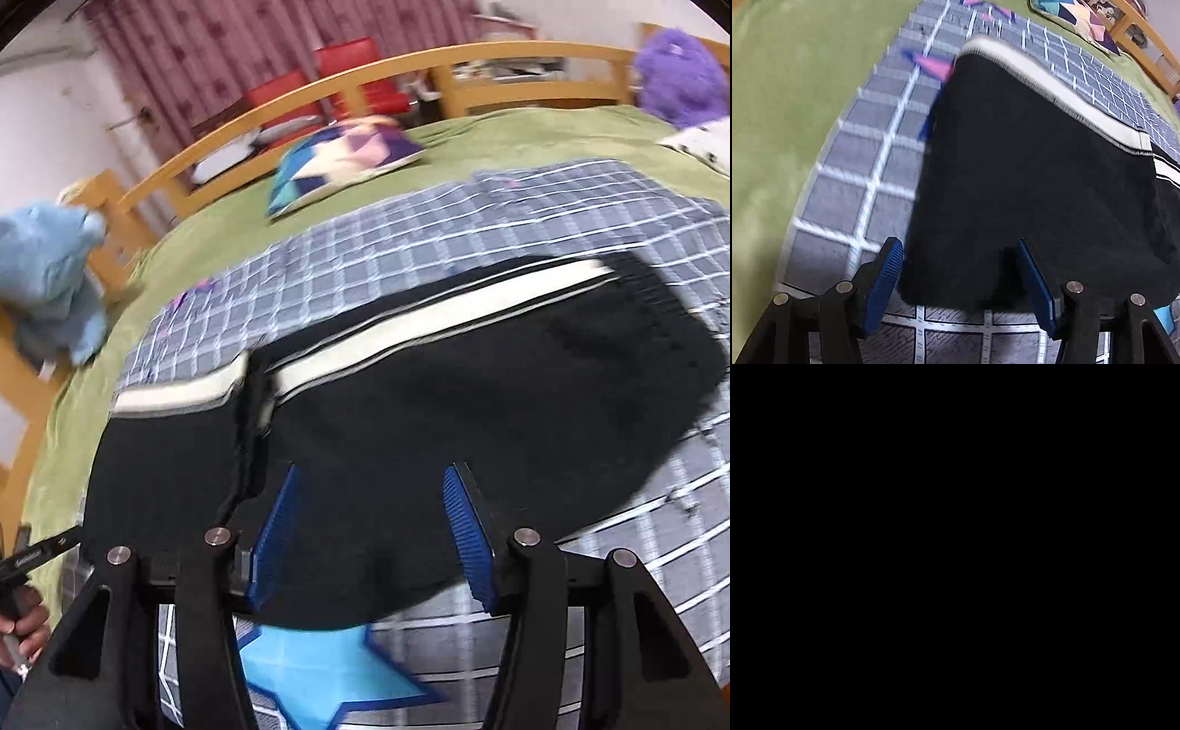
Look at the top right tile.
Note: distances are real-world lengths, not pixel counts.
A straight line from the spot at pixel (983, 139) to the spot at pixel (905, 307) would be 4.8 in long.
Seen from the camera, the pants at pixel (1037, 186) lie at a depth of 6.6 in.
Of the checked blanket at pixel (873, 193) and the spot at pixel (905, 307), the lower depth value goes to the spot at pixel (905, 307).
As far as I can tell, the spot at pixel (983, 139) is 6.4 in from the camera.
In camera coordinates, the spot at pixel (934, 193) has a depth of 5.6 in.
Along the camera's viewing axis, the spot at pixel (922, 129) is 6.9 in out.
